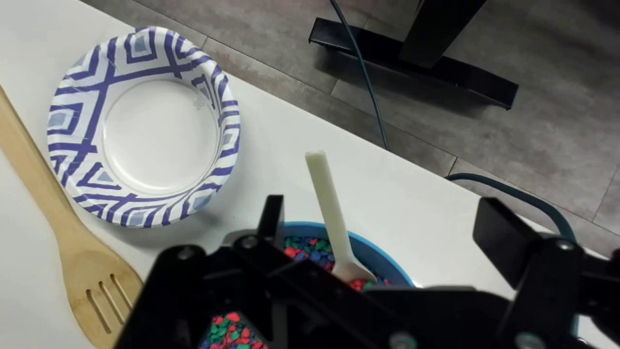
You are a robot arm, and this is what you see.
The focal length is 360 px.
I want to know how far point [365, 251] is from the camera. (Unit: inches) 9.4 in
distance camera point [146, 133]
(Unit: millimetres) 304 mm
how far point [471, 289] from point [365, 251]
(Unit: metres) 0.144 m
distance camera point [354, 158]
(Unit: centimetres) 29.9 cm
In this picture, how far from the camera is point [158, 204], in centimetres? 28.1 cm
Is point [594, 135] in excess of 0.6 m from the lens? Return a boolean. True
